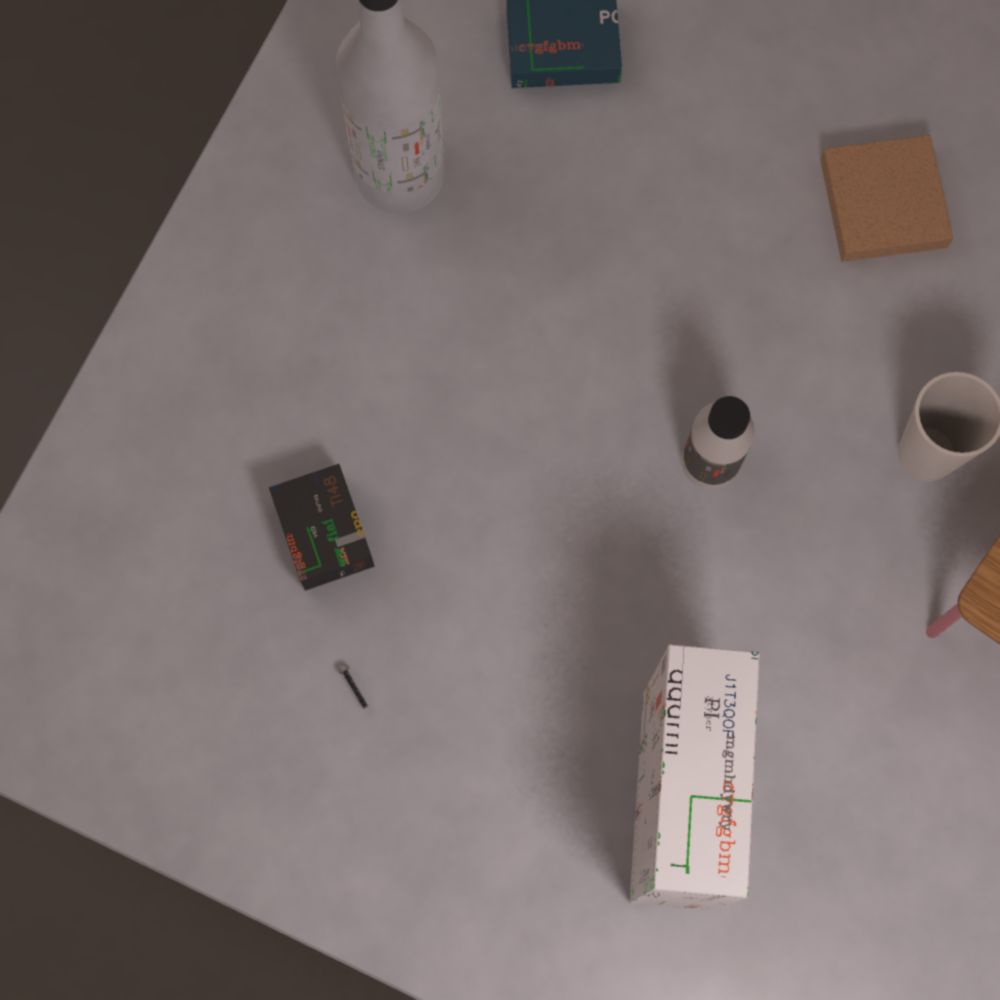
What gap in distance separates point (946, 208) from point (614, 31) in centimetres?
31.6

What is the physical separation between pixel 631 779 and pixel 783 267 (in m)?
0.44

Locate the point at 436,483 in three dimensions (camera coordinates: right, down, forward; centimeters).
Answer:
(-5.1, -1.3, 143.5)

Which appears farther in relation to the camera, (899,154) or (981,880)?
(899,154)

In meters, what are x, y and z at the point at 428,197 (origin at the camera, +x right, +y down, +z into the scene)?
(-0.060, -0.252, 1.488)

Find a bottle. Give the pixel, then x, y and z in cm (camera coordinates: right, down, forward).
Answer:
(718, 443), at (16.4, -4.2, 133.9)

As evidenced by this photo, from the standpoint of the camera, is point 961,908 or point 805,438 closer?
point 961,908

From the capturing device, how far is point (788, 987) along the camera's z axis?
1.33m

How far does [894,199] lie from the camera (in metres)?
1.48

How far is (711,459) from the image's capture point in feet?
4.46

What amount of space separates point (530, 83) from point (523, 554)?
1.346 ft

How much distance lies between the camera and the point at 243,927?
6.497 ft

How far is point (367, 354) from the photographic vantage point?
1.46 meters

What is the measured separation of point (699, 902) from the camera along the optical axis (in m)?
1.25

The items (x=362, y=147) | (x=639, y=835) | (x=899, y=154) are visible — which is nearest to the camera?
(x=639, y=835)

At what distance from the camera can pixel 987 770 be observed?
1377 mm

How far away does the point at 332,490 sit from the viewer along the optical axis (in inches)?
54.89

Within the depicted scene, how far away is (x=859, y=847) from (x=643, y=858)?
0.678 feet
